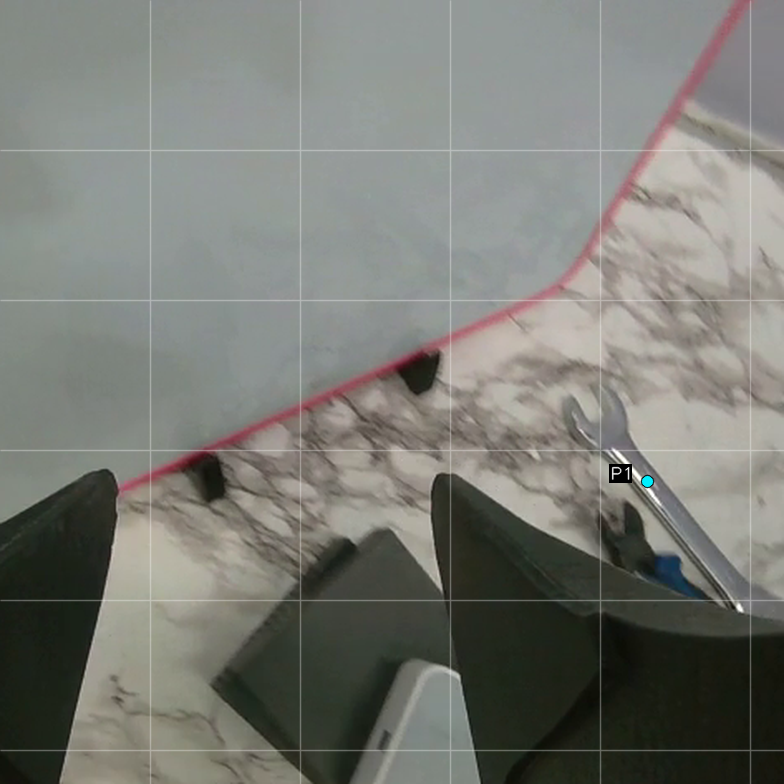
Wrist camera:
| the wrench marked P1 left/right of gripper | Right. |
